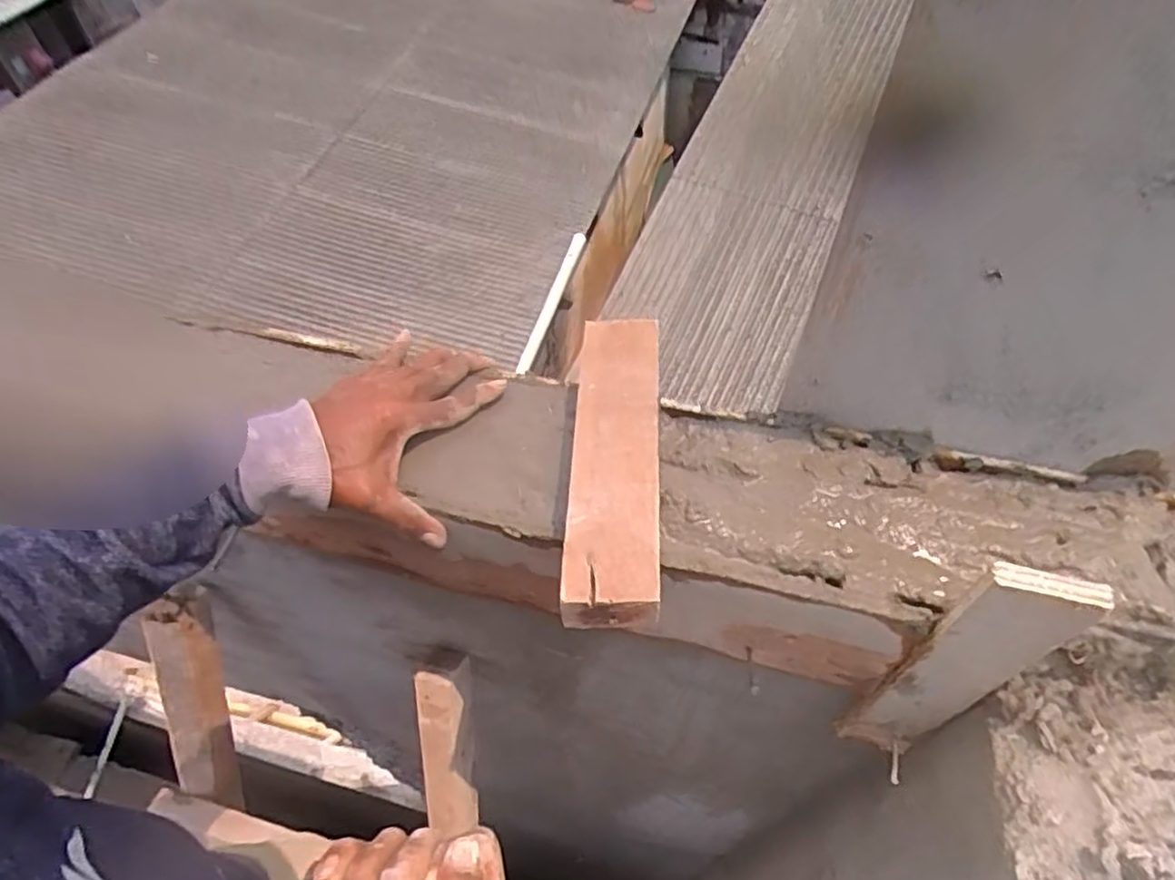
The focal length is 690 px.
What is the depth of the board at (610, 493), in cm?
47.7
